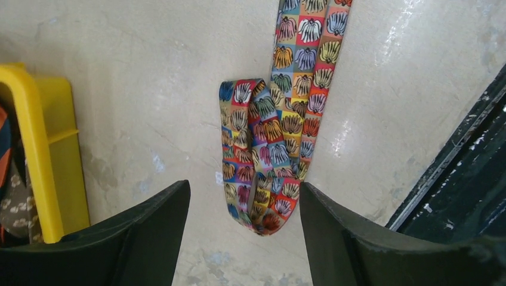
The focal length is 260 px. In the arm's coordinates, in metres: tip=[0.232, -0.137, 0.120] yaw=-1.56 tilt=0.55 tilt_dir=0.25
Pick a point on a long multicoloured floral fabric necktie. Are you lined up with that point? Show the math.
Long multicoloured floral fabric necktie: at (271, 116)
Spot straight below the gripper: (261, 142)
Error right in the picture ≈ 0.007 m
Error up in the picture ≈ 0.023 m
Picture right, in the arm's axes = (cos(yaw), sin(yaw)) = (cos(-1.56), sin(-1.56)) = (0.011, -1.000)
Picture up, in the arm's axes = (-sin(yaw), cos(yaw)) = (1.000, 0.011)
Move = error right × picture right + error up × picture up = 0.007 × (0.011, -1.000) + 0.023 × (1.000, 0.011) = (0.023, -0.007) m
New position = tip + move = (0.232, -0.137) + (0.023, -0.007) = (0.255, -0.144) m
Distance to move = √(0.023² + (-0.007)²) = 0.024 m
Lined up (within 0.02 m)? 0.024 ≥ 0.02, so no
